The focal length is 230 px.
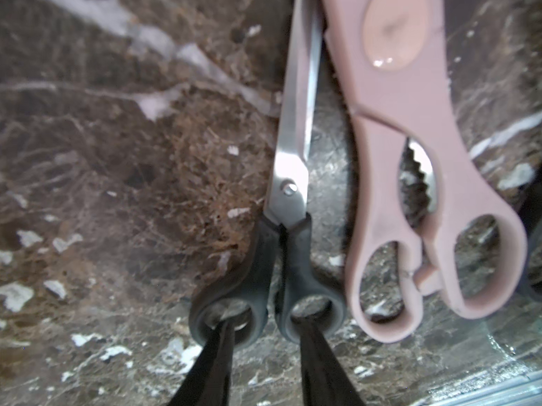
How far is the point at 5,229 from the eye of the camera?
71 millimetres

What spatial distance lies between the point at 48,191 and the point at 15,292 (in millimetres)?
46

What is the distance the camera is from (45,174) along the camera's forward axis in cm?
6.5

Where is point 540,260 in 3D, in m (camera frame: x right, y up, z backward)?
(0.125, -0.025, -0.111)

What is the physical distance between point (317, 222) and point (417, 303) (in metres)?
0.063

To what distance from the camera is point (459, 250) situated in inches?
4.00

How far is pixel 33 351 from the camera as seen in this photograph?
0.327 feet

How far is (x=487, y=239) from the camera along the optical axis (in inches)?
3.96

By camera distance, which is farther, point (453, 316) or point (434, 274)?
point (453, 316)

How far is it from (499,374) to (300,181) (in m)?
0.218

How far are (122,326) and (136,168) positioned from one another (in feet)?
0.232

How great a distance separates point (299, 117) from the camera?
0.210ft

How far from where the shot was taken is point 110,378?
0.380 ft

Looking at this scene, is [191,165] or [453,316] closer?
[191,165]

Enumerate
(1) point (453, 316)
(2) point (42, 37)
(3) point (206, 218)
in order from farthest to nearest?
1. (1) point (453, 316)
2. (3) point (206, 218)
3. (2) point (42, 37)

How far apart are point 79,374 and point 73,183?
100 mm

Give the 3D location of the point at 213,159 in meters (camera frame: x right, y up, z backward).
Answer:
(-0.017, 0.012, -0.069)

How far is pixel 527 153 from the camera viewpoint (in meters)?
0.081

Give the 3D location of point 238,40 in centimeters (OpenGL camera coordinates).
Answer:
(-0.8, 3.6, -5.5)

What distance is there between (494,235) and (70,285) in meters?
0.169

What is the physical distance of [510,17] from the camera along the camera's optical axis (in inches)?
2.37

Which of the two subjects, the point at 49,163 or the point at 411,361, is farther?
the point at 411,361

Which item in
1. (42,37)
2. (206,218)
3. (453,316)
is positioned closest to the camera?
(42,37)
